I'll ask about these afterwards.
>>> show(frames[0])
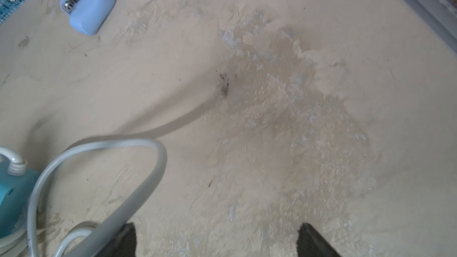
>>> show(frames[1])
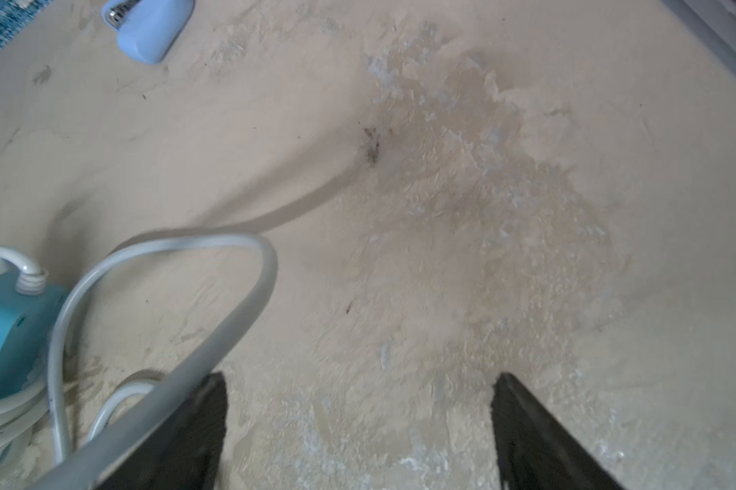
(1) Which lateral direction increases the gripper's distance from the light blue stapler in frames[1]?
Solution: right
